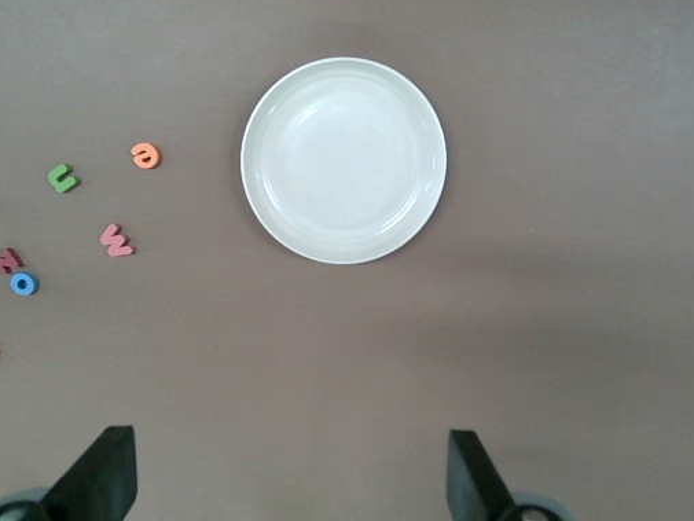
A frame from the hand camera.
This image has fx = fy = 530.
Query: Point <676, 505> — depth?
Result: 24.8 inches.
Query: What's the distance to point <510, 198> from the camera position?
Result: 21.5 inches.
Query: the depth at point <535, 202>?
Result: 21.6 inches.
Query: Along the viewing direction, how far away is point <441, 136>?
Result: 20.0 inches.
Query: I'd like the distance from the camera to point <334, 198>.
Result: 21.3 inches.
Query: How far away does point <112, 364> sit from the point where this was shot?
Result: 23.3 inches.
